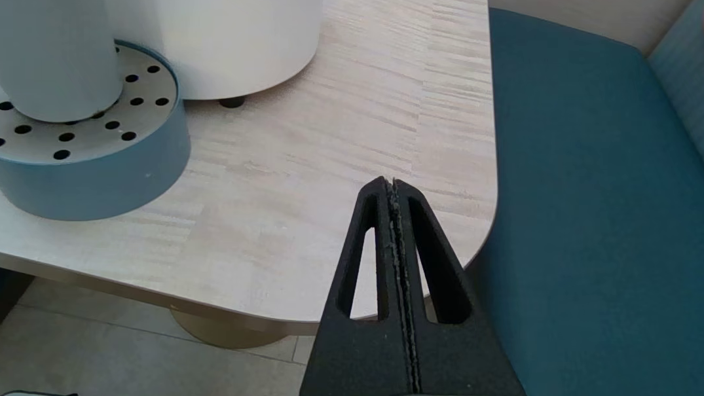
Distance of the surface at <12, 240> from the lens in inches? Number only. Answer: 8.8
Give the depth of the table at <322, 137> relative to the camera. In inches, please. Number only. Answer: 12.2
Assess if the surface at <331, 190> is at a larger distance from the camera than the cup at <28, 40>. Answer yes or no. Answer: Yes
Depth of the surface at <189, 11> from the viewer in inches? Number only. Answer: 10.4
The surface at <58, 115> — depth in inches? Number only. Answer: 9.0
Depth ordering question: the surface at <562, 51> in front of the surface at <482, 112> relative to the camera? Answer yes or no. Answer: No
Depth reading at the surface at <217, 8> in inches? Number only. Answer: 10.6
